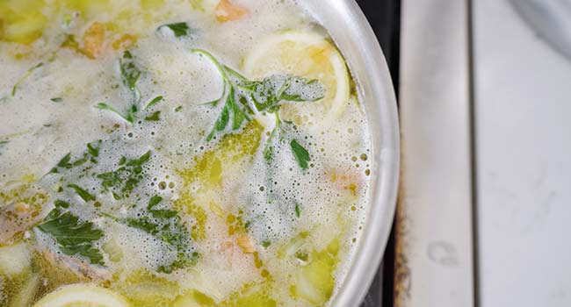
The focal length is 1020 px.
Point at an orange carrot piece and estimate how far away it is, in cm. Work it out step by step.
Position in the image: (94, 39)
Endpoints: (90, 57), (97, 22)
Size in the image = √((97 - 90)² + (57 - 22)²) = 36 px
True size ≈ 2.0 cm
Depth = focal length · true size / size in the image = 1020 · 2.0 / 36 = 56.7 cm
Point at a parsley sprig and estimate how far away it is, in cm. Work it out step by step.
Position in the image: (255, 95)
Endpoints: (207, 103), (323, 88)
Size in the image = √((323 - 207)² + (103 - 88)²) = 117 px
True size ≈ 6.2 cm
Depth = focal length · true size / size in the image = 1020 · 6.2 / 117 = 54.1 cm
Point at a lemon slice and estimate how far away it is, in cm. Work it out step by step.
Position in the image: (306, 66)
Endpoints: (265, 39), (343, 110)
Size in the image = √((343 - 265)² + (110 - 39)²) = 105 px
True size ≈ 5.6 cm
Depth = focal length · true size / size in the image = 1020 · 5.6 / 105 = 54.4 cm
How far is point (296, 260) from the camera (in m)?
0.517
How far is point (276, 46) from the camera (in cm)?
54.4
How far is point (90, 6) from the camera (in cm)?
56.1
